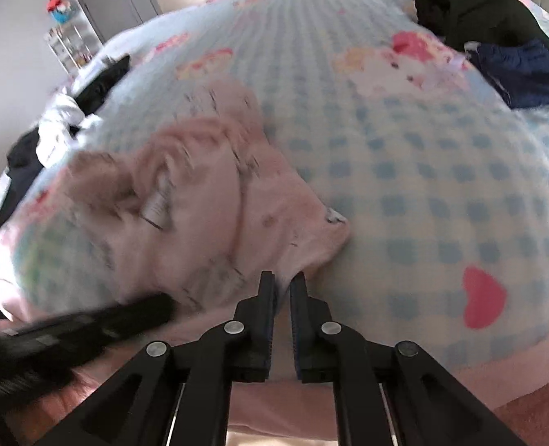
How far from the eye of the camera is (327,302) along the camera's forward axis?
0.13 meters

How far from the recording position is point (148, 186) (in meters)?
0.16

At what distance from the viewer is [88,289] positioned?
0.562 ft

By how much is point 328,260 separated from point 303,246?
16 millimetres

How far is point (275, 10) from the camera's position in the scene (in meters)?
0.48

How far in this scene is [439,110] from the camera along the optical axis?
0.17 meters

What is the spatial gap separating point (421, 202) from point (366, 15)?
0.46 metres

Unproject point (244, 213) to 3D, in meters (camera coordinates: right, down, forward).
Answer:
(-0.018, -0.005, 0.148)

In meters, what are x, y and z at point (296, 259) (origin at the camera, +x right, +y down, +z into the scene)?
(0.011, 0.019, 0.131)

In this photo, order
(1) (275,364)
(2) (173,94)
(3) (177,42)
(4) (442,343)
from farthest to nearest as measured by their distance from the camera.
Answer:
(3) (177,42), (2) (173,94), (1) (275,364), (4) (442,343)

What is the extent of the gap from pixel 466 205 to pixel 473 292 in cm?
5.6

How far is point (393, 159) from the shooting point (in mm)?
157

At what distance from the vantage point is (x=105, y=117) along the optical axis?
0.37 metres

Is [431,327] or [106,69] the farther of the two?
[106,69]

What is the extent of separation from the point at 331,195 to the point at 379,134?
0.228 feet

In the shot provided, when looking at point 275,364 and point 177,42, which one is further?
point 177,42

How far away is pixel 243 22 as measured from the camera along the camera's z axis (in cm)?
47.7

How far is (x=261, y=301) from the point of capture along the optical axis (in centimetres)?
9.9

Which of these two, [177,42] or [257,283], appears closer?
[257,283]

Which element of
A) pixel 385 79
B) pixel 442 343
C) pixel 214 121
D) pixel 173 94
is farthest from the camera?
pixel 173 94

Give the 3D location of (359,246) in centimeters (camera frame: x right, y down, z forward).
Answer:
(4.8, 1.3, 13.5)

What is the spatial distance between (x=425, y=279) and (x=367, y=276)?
1.30 inches

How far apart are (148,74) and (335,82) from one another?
1.470ft
